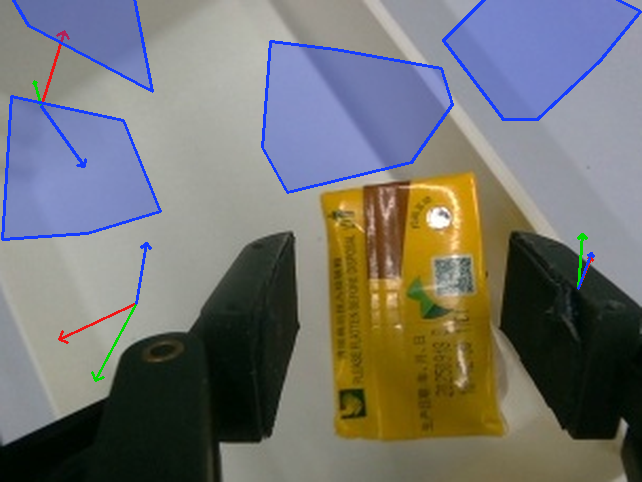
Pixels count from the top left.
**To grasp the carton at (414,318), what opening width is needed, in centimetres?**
3.8 cm

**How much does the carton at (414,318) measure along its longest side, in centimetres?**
6.1 cm

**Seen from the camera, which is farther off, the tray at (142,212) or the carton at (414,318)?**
The tray

